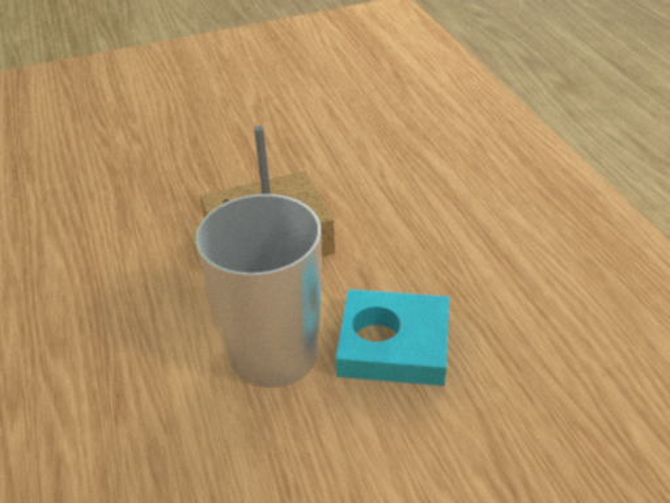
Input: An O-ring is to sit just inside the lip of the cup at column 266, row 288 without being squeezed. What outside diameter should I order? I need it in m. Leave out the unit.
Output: 0.07
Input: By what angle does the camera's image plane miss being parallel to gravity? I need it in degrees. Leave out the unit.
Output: 41
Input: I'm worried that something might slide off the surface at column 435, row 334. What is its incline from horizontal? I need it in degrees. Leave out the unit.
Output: 0
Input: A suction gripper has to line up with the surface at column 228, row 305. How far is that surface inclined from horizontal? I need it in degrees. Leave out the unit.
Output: 87
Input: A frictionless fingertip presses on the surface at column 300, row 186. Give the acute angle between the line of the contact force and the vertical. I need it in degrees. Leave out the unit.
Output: 0
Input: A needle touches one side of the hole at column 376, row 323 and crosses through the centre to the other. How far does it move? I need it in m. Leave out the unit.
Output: 0.03
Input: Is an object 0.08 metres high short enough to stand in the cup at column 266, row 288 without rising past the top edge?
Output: Yes
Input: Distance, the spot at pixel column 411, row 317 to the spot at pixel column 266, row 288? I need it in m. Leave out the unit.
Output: 0.13
